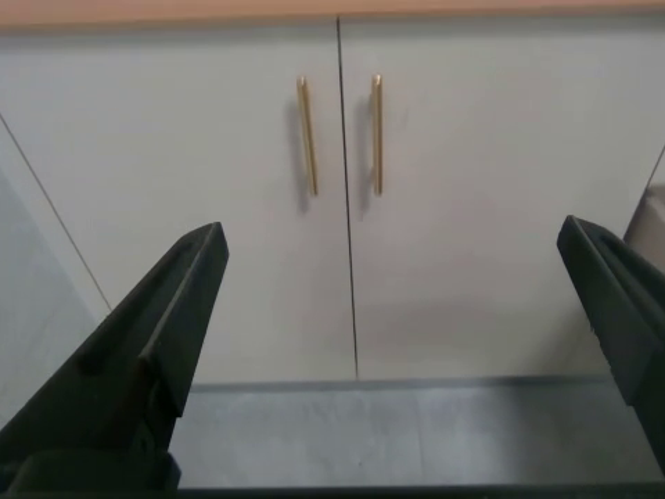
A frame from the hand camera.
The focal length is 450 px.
Prompt: Which is nearer to us in this shot, the point at (597, 99) or the point at (24, 383)?
Response: point at (597, 99)

Prompt: Estimate depth: the cupboard doors at (488, 250). (in inches) A rough figure will do. Leave out the unit.
Response: 25

Prompt: Camera-to-point at (275, 301) range, in inches? A rough figure will do. Leave out the unit.
Response: 29

Prompt: Please identify which of the point at (413, 121) and the point at (65, 193) is nearest the camera.
Response: point at (413, 121)

